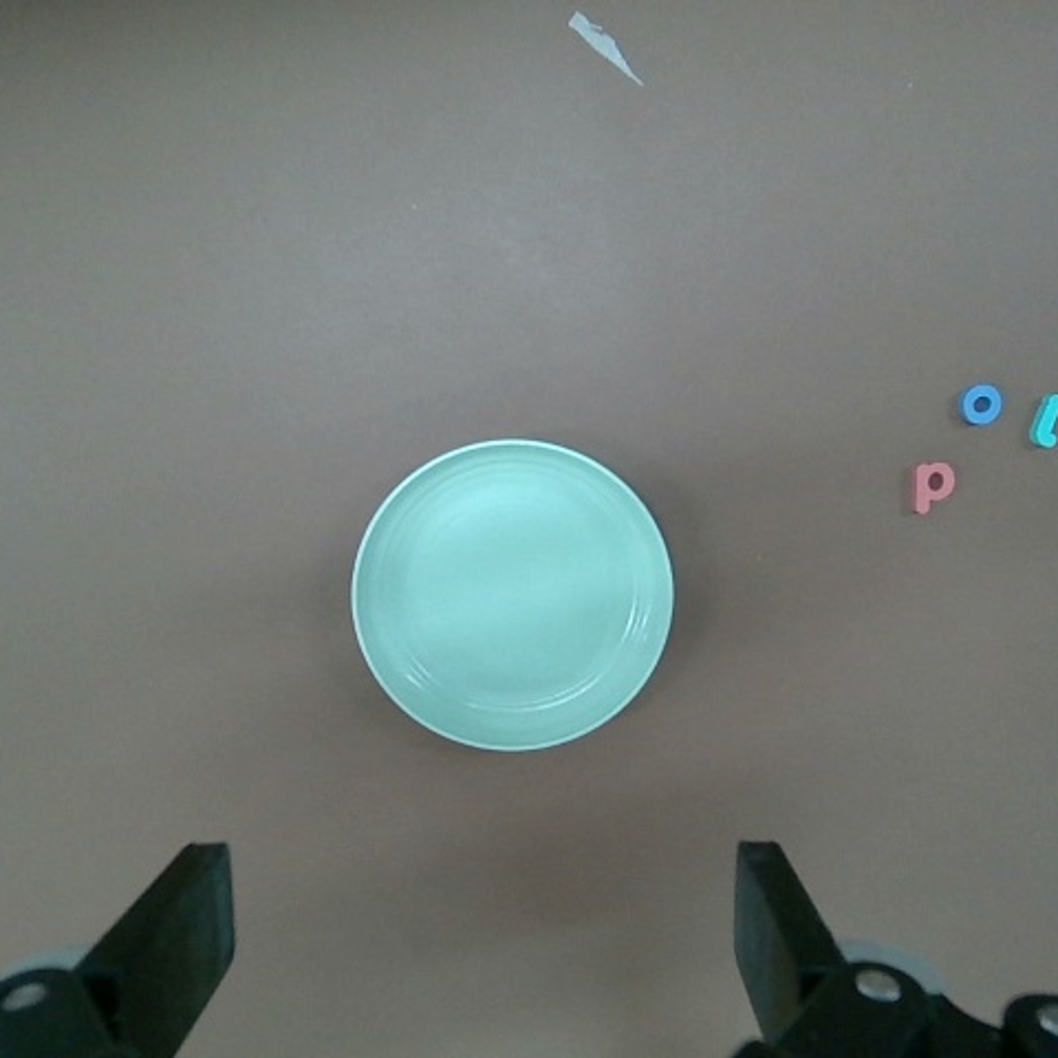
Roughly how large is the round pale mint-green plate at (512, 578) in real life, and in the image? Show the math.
Actual size ≈ 19.6 cm
Edges: (353, 596), (671, 596)
Size in the image = 671 − 353 = 318 px
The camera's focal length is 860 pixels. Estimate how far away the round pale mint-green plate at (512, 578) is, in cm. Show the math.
Distance = focal length × actual size ÷ size in the image = 860 × 19.6 ÷ 318 = 53.0 cm
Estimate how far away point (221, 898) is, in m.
0.15
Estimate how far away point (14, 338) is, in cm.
51.2
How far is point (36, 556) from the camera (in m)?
0.54
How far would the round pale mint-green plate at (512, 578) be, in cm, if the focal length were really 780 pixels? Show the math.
Distance = focal length × actual size ÷ size in the image = 780 × 19.6 ÷ 318 = 48.1 cm
